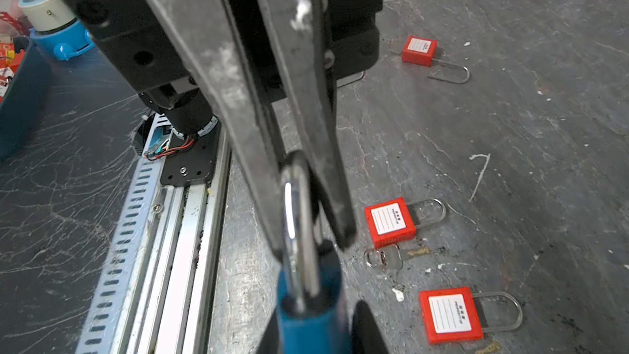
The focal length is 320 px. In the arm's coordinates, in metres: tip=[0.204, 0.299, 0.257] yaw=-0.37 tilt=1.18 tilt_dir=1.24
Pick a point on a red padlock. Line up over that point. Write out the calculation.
Red padlock: pixel (390, 222)
Spot straight below the gripper: (318, 314)
Offset right in the picture ≈ 0.054 m
Offset up in the picture ≈ 0.129 m
Picture right, in the arm's axes = (cos(yaw), sin(yaw)) = (cos(-0.37), sin(-0.37)) = (0.932, -0.362)
Picture up, in the arm's axes = (-sin(yaw), cos(yaw)) = (0.362, 0.932)
Move = offset right × picture right + offset up × picture up = 0.054 × (0.932, -0.362) + 0.129 × (0.362, 0.932) = (0.097, 0.101) m
New position = tip + move = (0.204, 0.299) + (0.097, 0.101) = (0.301, 0.400) m
Length of the move = √(0.097² + 0.101²) = 0.140 m
Lined up already (within 0.02 m)? 0.140 ≥ 0.02, so no
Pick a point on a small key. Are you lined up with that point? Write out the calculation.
Small key: pixel (384, 256)
Spot straight below the gripper: (318, 314)
Offset right in the picture ≈ 0.045 m
Offset up in the picture ≈ 0.102 m
Picture right, in the arm's axes = (cos(yaw), sin(yaw)) = (cos(-0.37), sin(-0.37)) = (0.932, -0.362)
Picture up, in the arm's axes = (-sin(yaw), cos(yaw)) = (0.362, 0.932)
Move = offset right × picture right + offset up × picture up = 0.045 × (0.932, -0.362) + 0.102 × (0.362, 0.932) = (0.079, 0.079) m
New position = tip + move = (0.204, 0.299) + (0.079, 0.079) = (0.283, 0.378) m
Length of the move = √(0.079² + 0.079²) = 0.112 m
Lined up (within 0.02 m)? 0.112 ≥ 0.02, so no
